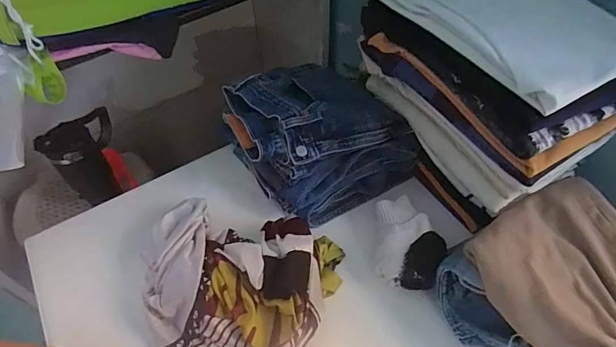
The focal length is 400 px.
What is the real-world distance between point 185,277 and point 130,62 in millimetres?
705

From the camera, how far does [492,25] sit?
0.447 m

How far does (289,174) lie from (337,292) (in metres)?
0.185

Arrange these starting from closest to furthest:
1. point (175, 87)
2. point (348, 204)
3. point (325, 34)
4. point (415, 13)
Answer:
point (415, 13) → point (348, 204) → point (325, 34) → point (175, 87)

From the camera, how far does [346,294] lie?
1.900 feet

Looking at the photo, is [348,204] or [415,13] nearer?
[415,13]

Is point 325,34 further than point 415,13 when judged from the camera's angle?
Yes

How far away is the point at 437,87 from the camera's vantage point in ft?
1.713

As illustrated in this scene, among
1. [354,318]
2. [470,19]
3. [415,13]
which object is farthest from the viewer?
[354,318]

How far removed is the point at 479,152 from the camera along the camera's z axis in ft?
1.716

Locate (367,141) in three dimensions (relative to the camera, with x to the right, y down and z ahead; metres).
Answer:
(0.089, -0.048, 0.597)

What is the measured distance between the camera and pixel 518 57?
0.423 m

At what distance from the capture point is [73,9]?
551mm

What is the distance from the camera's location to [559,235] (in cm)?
49.7

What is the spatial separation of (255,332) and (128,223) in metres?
0.312

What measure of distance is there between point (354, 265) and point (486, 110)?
28.8 cm

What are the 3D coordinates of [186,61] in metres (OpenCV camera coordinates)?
(-0.333, -0.307, 1.094)

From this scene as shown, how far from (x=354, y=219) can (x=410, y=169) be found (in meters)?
0.122

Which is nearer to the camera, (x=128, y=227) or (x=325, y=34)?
(x=128, y=227)

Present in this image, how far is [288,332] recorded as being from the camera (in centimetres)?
49.5

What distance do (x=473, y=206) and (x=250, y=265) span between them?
33.6 cm

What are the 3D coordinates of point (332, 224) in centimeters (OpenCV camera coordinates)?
(4.0, 8.3, 65.2)

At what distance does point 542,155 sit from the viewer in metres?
0.445
